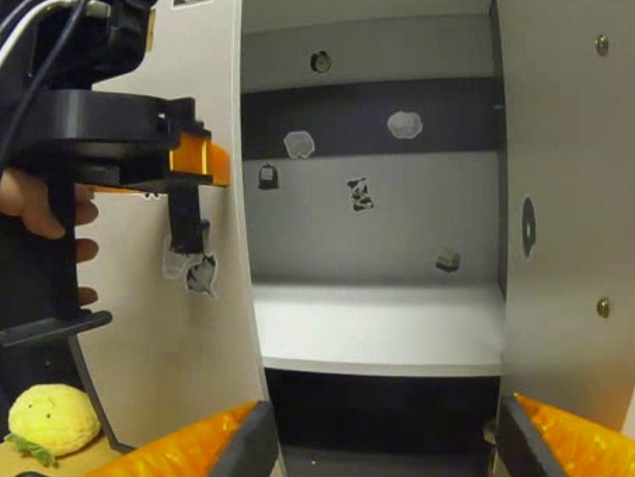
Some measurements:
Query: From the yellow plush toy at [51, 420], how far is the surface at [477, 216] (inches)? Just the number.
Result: 32.0
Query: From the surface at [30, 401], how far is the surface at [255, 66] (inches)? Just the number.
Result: 30.5
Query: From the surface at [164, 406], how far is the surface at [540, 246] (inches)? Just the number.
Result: 17.9
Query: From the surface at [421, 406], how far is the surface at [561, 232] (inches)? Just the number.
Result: 20.7
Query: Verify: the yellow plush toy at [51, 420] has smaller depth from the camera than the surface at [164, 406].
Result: No
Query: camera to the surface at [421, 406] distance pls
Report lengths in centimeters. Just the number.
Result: 61.9
